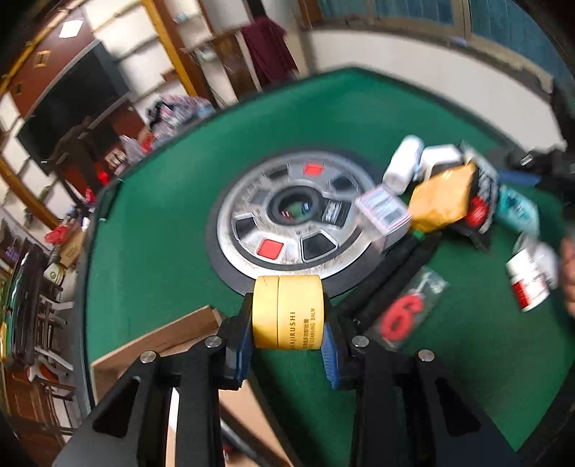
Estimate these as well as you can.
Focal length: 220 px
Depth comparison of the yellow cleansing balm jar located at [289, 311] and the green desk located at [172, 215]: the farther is the green desk.
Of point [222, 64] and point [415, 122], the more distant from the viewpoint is point [222, 64].
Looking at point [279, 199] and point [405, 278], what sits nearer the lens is point [405, 278].
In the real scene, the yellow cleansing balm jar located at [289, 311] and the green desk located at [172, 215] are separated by 27.8cm, point to point.
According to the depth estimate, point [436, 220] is 15.8cm from the camera.
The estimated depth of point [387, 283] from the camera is 16.7cm.
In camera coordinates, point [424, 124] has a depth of 28.9cm.
